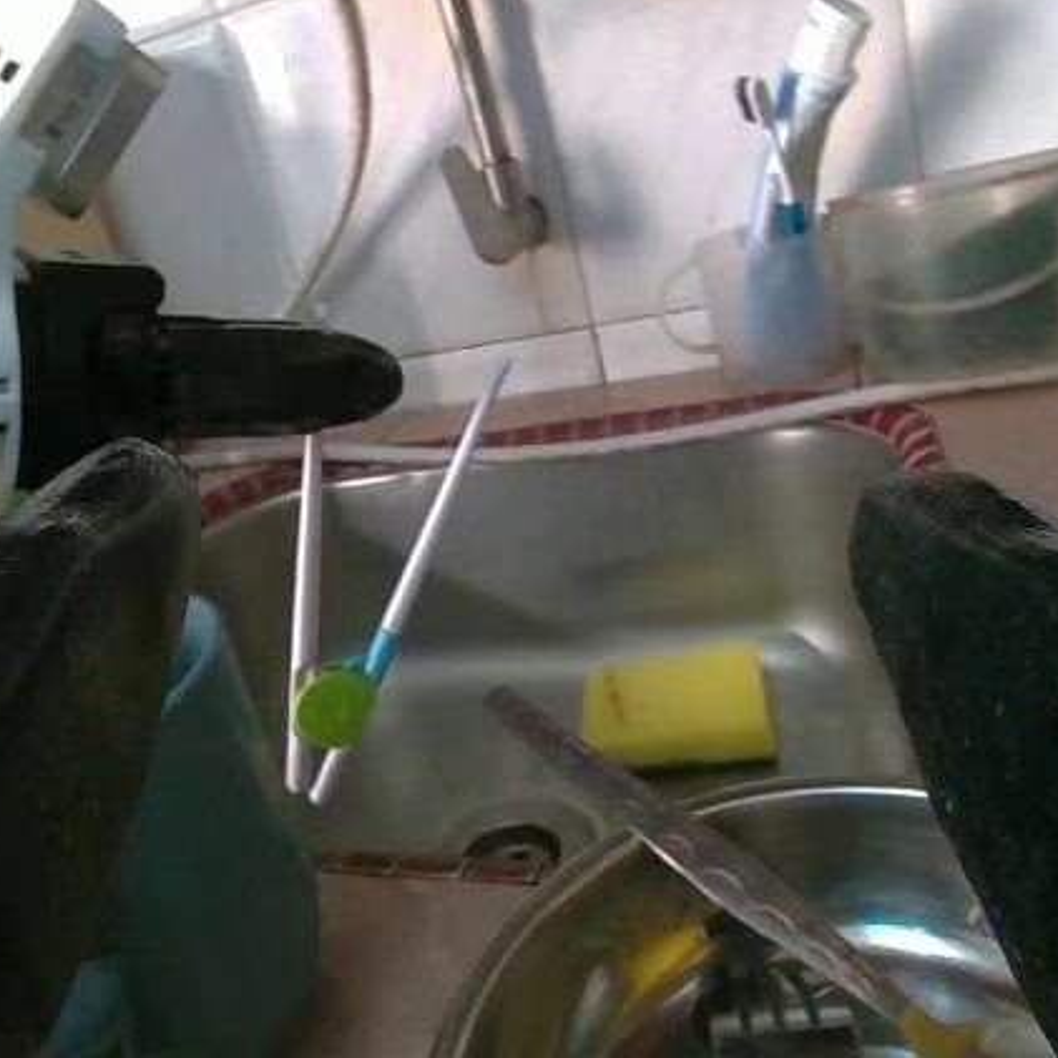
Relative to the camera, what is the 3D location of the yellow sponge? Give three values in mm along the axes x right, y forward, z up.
128, 525, -140

